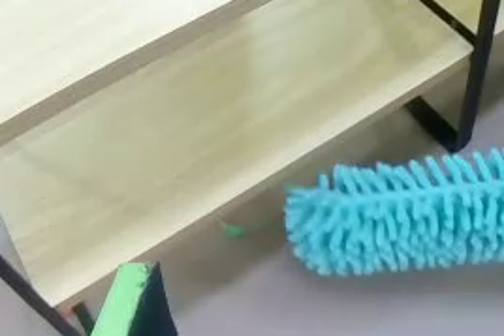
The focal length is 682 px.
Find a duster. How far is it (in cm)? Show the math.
Location: (459, 207)
Endpoints: (486, 152), (497, 262)
Size in pixels = sqrt((497 - 486)^2 + (262 - 152)^2) = 111 px
Actual size: about 9.0 cm
Depth = focal length * actual size / size in pixels = 682 * 9.0 / 111 = 55.3 cm
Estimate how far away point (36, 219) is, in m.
0.480
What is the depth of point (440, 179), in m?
0.533
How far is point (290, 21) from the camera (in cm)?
59.9
